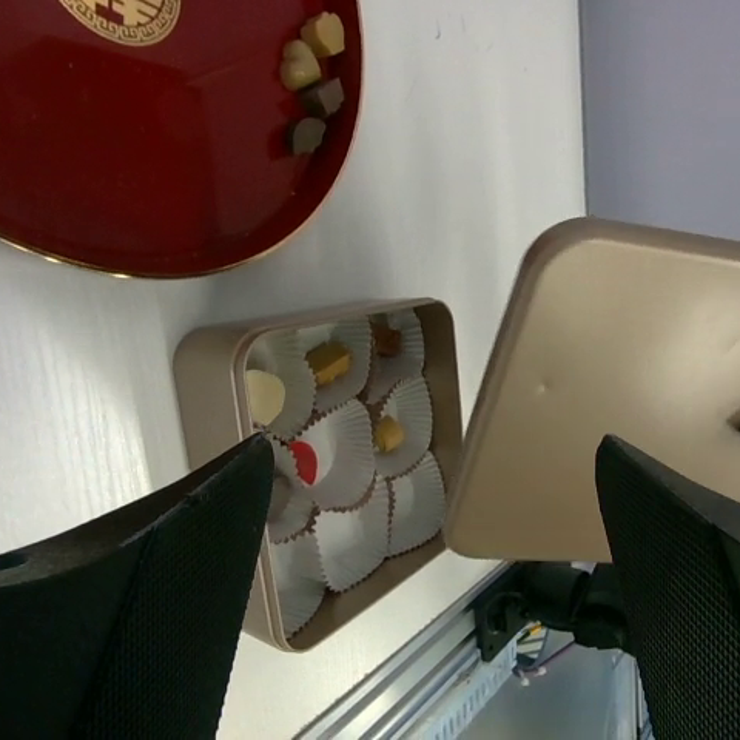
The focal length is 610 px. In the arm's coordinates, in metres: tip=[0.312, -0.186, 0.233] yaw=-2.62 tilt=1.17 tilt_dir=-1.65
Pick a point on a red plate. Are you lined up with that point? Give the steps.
Red plate: pixel (117, 124)
Where the gripper would land if lowered vertically: (54, 408)
Offset right in the picture ≈ 0.027 m
Offset up in the picture ≈ 0.139 m
Picture right, in the arm's axes = (cos(yaw), sin(yaw)) = (cos(-2.62), sin(-2.62)) = (-0.867, -0.498)
Picture up, in the arm's axes = (-sin(yaw), cos(yaw)) = (0.498, -0.867)
Move = offset right · picture right + offset up · picture up = 0.027 · (-0.867, -0.498) + 0.139 · (0.498, -0.867) = (0.046, -0.134) m
New position = tip + move = (0.312, -0.186) + (0.046, -0.134) = (0.358, -0.320) m
Length of the move = √(0.046² + (-0.134)²) = 0.142 m
Lined up (within 0.02 m)? 0.142 ≥ 0.02, so no
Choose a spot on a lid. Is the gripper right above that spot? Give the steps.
Lid: pixel (663, 339)
Where the gripper would land if lowered vertically: (54, 408)
Offset right in the picture ≈ 0.128 m
Offset up in the picture ≈ 0.030 m
Picture right, in the arm's axes = (cos(yaw), sin(yaw)) = (cos(-2.62), sin(-2.62)) = (-0.867, -0.498)
Picture up, in the arm's axes = (-sin(yaw), cos(yaw)) = (0.498, -0.867)
Move = offset right · picture right + offset up · picture up = 0.128 · (-0.867, -0.498) + 0.030 · (0.498, -0.867) = (-0.096, -0.090) m
New position = tip + move = (0.312, -0.186) + (-0.096, -0.090) = (0.216, -0.276) m
Length of the move = √((-0.096)² + (-0.090)²) = 0.132 m
Lined up (within 0.02 m)? 0.132 ≥ 0.02, so no
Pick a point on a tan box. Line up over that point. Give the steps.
Tan box: pixel (210, 355)
Where the gripper would land if lowered vertically: (54, 408)
Offset right in the picture ≈ 0.060 m
Offset up in the picture ≈ 0.026 m
Picture right, in the arm's axes = (cos(yaw), sin(yaw)) = (cos(-2.62), sin(-2.62)) = (-0.867, -0.498)
Picture up, in the arm's axes = (-sin(yaw), cos(yaw)) = (0.498, -0.867)
Move = offset right · picture right + offset up · picture up = 0.060 · (-0.867, -0.498) + 0.026 · (0.498, -0.867) = (-0.039, -0.052) m
New position = tip + move = (0.312, -0.186) + (-0.039, -0.052) = (0.273, -0.238) m
Length of the move = √((-0.039)² + (-0.052)²) = 0.065 m
Lined up already (within 0.02 m)? 0.065 ≥ 0.02, so no
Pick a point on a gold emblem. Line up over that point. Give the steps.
Gold emblem: pixel (125, 22)
Where the gripper would land if lowered vertically: (54, 408)
Offset right in the picture ≈ 0.029 m
Offset up in the picture ≈ 0.190 m
Picture right, in the arm's axes = (cos(yaw), sin(yaw)) = (cos(-2.62), sin(-2.62)) = (-0.867, -0.498)
Picture up, in the arm's axes = (-sin(yaw), cos(yaw)) = (0.498, -0.867)
Move = offset right · picture right + offset up · picture up = 0.029 · (-0.867, -0.498) + 0.190 · (0.498, -0.867) = (0.069, -0.179) m
New position = tip + move = (0.312, -0.186) + (0.069, -0.179) = (0.381, -0.365) m
Length of the move = √(0.069² + (-0.179)²) = 0.192 m
Lined up already (within 0.02 m)? 0.192 ≥ 0.02, so no
